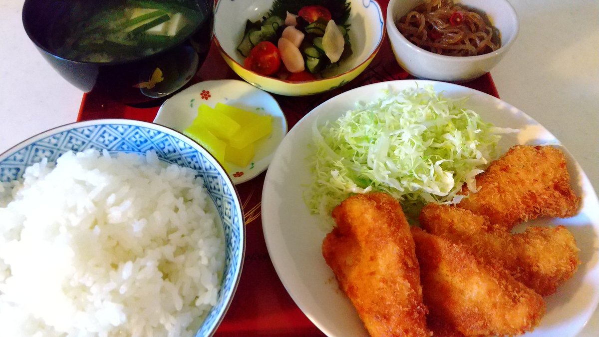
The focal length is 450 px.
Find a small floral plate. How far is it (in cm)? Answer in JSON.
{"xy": [234, 98], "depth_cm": 33.4}
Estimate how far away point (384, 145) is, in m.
0.290
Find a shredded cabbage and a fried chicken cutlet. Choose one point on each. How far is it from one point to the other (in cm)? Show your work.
Shredded cabbage: pixel (401, 151), depth ~ 28.7 cm
Fried chicken cutlet: pixel (508, 247), depth ~ 26.0 cm
Offset in the image plane ~ 7.9 cm
Depth offset = 28.7 - 26.0 = 2.7 cm
Straight-line distance = sqrt(offset in the image plane**2 + depth offset**2) = sqrt(7.9**2 + 2.7**2) = 8.3 cm
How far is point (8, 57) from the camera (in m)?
0.363
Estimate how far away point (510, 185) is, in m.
0.282
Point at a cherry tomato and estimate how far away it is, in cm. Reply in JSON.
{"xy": [263, 59], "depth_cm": 33.3}
